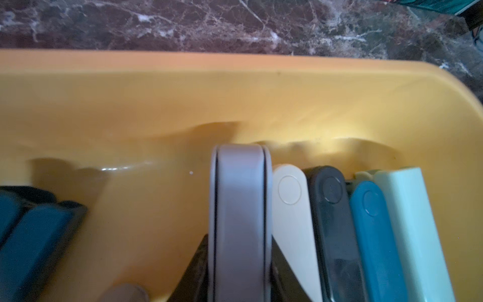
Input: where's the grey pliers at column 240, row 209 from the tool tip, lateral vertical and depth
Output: right: 1 millimeter, then up: 35 millimeters, then back: 11 millimeters
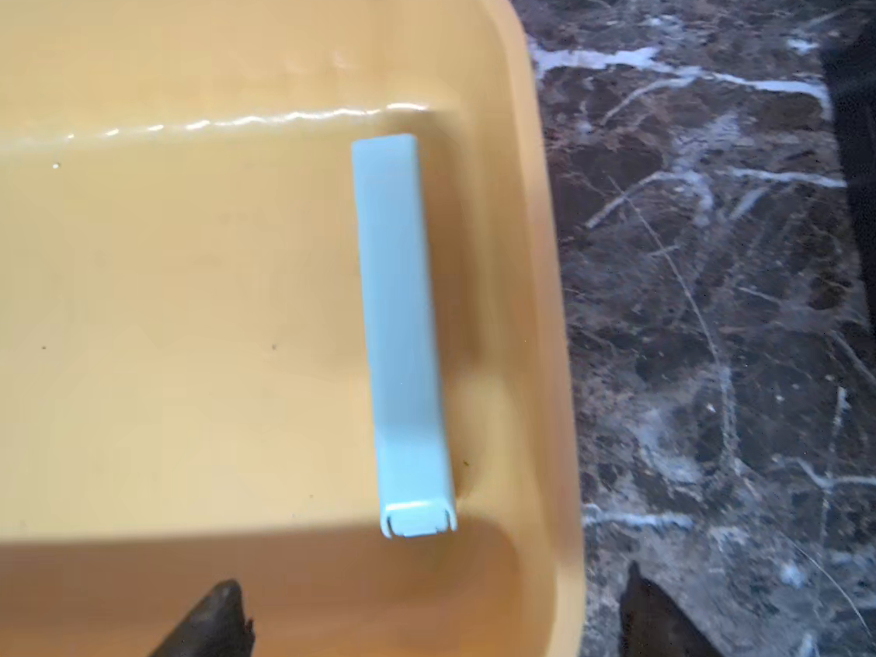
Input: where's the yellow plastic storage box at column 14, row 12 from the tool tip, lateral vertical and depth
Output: left: 157 millimeters, then up: 92 millimeters, then forward: 156 millimeters
